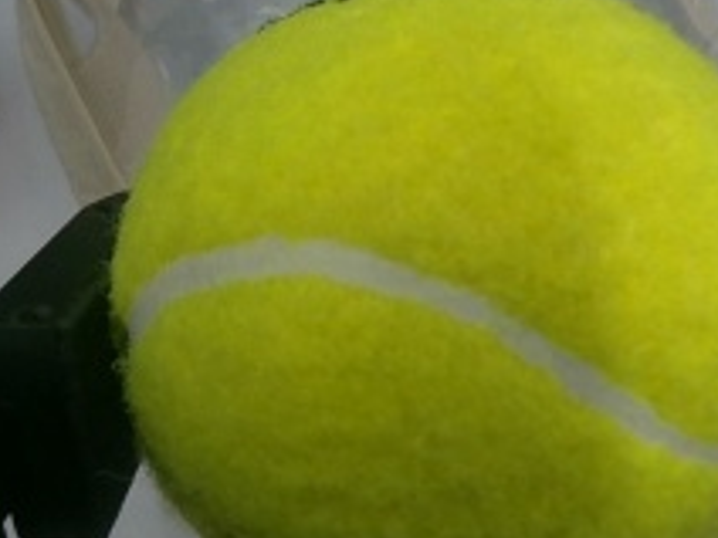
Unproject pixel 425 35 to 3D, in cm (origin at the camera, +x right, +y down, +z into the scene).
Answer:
(0.6, -1.9, 6.1)

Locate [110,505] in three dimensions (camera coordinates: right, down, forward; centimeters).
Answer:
(-2.8, 2.6, 8.3)

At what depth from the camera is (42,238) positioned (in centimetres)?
31.3

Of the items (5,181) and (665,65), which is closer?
(665,65)

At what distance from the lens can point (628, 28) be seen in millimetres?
64

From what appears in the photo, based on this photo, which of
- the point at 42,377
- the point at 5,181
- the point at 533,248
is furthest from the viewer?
the point at 5,181

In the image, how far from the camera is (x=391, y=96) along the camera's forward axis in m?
0.057

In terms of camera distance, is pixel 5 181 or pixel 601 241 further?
pixel 5 181

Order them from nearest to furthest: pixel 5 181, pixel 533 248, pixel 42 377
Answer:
pixel 533 248 → pixel 42 377 → pixel 5 181

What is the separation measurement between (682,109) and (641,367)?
0.022 metres

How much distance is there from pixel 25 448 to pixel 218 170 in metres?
0.039

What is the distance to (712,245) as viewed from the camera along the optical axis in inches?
2.25

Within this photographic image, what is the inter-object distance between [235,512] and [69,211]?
0.920ft

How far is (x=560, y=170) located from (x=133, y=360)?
1.63 inches

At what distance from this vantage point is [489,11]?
63mm

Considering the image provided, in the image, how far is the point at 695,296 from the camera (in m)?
0.056

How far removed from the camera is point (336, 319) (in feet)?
0.185

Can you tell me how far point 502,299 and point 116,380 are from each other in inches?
1.95

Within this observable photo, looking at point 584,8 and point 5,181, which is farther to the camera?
point 5,181

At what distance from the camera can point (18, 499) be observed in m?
0.080

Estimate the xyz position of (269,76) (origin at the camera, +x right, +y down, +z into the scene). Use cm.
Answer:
(-0.8, -1.7, 6.4)

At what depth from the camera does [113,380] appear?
3.30 inches

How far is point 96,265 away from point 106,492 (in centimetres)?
2.5
